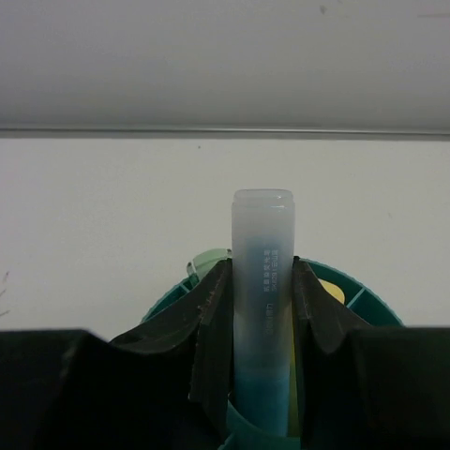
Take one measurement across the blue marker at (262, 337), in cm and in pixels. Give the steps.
True size: about 9.6 cm
Endpoints: (262, 188), (262, 429)
Apparent size = 429 - 188 = 241 px
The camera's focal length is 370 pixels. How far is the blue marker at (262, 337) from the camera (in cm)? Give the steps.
Depth = focal length * true size / apparent size = 370 * 9.6 / 241 = 14.7 cm
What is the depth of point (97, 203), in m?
0.362
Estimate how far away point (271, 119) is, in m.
0.537
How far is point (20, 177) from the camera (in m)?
0.372
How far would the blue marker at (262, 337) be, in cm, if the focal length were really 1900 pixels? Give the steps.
Depth = focal length * true size / apparent size = 1900 * 9.6 / 241 = 75.7 cm
